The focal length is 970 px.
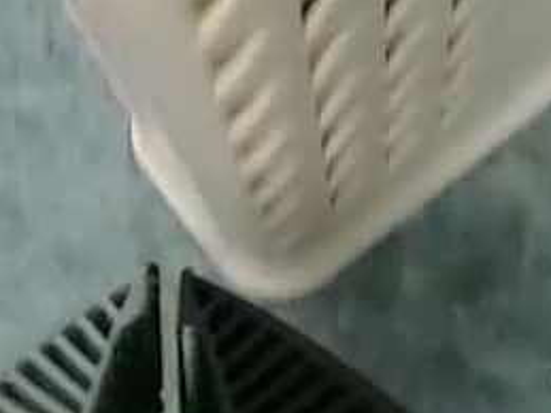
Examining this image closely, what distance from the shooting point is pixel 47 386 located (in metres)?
0.11

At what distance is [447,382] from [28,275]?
3.90 inches

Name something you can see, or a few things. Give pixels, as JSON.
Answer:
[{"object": "basket", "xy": [409, 24]}]

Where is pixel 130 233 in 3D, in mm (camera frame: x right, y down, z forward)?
(-35, 6, 232)

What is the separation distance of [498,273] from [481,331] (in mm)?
13

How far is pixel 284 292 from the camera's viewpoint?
21.1 cm

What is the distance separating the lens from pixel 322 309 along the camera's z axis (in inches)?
8.36

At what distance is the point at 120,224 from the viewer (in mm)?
233

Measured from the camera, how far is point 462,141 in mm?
211

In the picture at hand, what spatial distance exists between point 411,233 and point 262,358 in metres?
0.11

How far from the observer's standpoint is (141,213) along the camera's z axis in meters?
0.23

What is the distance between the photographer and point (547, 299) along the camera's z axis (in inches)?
8.30

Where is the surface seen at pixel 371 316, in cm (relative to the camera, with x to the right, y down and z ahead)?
(2.0, 2.3, 21.2)

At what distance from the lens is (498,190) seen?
0.705 ft
